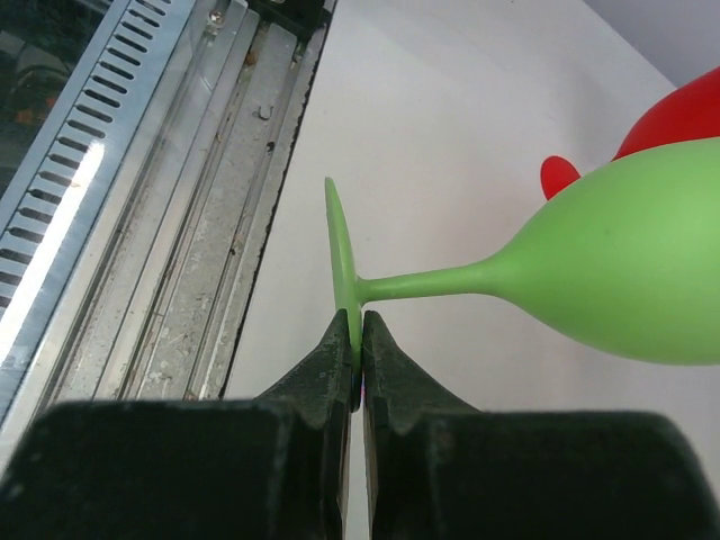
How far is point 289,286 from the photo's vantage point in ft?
0.907

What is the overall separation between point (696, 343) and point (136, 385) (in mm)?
235

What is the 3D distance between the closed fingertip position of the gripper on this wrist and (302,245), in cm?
14.8

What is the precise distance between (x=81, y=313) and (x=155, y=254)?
0.152 ft

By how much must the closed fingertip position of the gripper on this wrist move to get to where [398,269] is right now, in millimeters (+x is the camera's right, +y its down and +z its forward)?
(28, -17, 174)

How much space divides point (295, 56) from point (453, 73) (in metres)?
0.168

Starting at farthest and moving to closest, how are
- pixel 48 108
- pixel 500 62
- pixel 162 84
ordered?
1. pixel 500 62
2. pixel 162 84
3. pixel 48 108

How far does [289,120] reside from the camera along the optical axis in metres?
0.308

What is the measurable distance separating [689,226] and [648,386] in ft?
1.348

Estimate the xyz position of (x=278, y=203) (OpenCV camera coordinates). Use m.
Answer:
(-0.056, -0.044, 0.287)

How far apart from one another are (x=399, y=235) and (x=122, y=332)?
7.68 inches

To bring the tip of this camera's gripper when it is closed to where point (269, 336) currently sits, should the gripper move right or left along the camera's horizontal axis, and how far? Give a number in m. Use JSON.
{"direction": "left", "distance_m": 0.054}

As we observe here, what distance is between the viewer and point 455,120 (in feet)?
1.310

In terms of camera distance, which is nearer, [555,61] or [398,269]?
[398,269]

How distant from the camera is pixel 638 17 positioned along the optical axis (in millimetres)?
669

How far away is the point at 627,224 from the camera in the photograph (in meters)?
0.127

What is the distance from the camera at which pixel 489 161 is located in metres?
0.410

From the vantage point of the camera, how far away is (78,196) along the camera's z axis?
0.228 metres

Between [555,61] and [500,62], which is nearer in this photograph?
[500,62]

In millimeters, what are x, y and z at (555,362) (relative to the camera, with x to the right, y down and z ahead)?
(169, 82, 386)

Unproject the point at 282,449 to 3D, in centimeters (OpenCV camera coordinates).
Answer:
(-0.6, 1.3, 3.3)

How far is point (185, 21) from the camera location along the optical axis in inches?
11.19

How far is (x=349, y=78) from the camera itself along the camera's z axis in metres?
0.348

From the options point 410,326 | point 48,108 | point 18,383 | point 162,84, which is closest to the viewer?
point 18,383

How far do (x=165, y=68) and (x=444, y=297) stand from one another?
9.68 inches

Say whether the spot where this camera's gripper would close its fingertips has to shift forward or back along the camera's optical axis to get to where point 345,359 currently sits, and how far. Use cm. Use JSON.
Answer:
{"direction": "back", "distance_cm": 4.8}

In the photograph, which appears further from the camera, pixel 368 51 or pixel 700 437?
pixel 700 437
